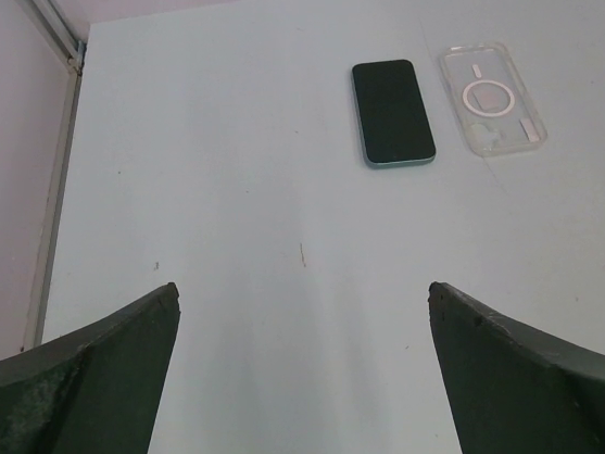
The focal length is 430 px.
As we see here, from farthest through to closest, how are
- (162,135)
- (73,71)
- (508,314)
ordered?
(73,71)
(162,135)
(508,314)

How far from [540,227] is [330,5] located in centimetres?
38.2

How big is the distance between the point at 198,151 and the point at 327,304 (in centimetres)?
22.3

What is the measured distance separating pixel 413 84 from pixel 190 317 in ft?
1.12

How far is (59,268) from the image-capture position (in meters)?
0.41

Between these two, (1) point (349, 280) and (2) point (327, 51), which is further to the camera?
(2) point (327, 51)

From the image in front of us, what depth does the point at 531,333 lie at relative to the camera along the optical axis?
0.321ft

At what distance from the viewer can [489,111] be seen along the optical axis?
455 mm

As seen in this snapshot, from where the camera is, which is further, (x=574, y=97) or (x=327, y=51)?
(x=327, y=51)

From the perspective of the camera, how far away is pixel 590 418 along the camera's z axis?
0.07m

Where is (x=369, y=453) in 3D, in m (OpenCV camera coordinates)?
(0.051, 0.173, 0.315)

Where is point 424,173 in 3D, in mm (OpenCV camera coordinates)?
(122, -54, 426)

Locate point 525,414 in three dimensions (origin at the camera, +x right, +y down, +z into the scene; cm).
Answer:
(4.6, 3.9, 8.5)

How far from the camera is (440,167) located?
0.43 m

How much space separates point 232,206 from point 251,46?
23.1cm

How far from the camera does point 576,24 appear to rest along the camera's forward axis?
0.50m

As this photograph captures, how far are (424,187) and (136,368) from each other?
357mm

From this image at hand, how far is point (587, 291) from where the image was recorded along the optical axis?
1.165 feet

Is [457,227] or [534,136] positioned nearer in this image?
[457,227]

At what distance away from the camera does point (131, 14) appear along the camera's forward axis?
58.2cm

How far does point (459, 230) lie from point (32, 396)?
14.85 inches

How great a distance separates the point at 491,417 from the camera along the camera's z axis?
101 millimetres

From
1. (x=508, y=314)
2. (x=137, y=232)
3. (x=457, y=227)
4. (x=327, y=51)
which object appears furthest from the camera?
(x=327, y=51)
